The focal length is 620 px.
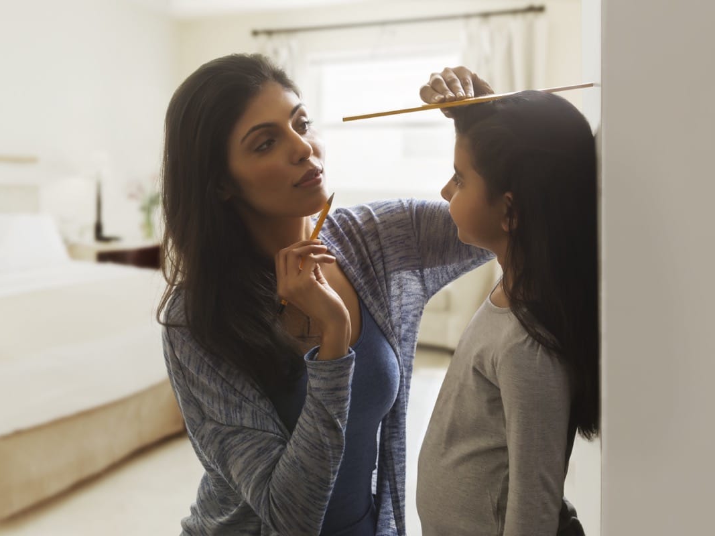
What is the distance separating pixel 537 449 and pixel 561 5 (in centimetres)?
437

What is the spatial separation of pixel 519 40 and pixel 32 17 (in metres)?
3.27

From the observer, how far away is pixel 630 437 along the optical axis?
0.43 meters

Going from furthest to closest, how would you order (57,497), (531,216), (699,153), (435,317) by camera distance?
(435,317) > (57,497) > (531,216) > (699,153)

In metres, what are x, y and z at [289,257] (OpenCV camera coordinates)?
(-0.08, -0.01, 0.77)

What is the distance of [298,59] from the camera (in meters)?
5.03

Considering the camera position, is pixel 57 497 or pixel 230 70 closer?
pixel 230 70

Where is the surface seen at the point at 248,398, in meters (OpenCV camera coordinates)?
(-0.15, 0.18, 0.85)

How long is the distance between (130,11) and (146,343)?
3.58 meters

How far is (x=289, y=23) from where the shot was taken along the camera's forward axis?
5.08 m

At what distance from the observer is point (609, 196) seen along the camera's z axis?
0.41 m

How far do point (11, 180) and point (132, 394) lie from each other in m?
2.38

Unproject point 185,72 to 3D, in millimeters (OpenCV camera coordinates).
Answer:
(-1529, -1746, 5512)

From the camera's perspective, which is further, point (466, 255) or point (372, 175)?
point (372, 175)

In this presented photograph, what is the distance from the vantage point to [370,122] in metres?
4.94

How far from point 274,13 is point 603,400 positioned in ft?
17.2

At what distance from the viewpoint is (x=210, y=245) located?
0.92 m

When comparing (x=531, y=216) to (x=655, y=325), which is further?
(x=531, y=216)

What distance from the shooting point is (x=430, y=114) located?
4.64m

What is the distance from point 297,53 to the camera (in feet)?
16.5

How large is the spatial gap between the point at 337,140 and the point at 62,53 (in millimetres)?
2121

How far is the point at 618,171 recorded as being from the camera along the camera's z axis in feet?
1.34

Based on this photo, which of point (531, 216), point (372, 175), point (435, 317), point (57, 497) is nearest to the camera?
point (531, 216)
